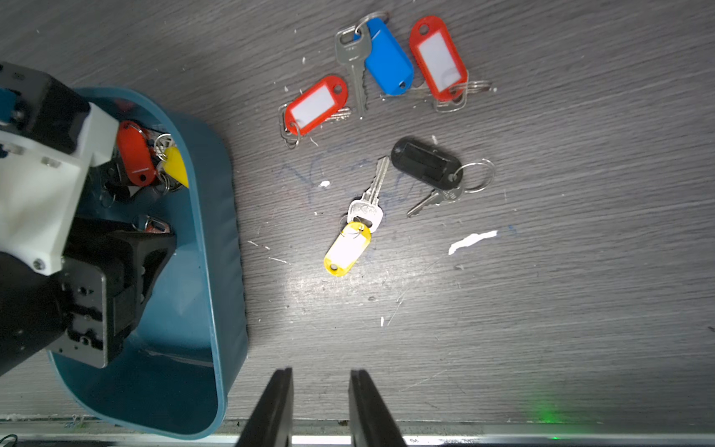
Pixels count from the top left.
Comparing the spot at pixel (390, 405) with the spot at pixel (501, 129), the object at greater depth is the spot at pixel (390, 405).
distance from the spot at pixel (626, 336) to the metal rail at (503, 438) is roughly 11.8 cm
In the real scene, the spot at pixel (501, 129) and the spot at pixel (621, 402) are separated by 20.8 cm, point to point.
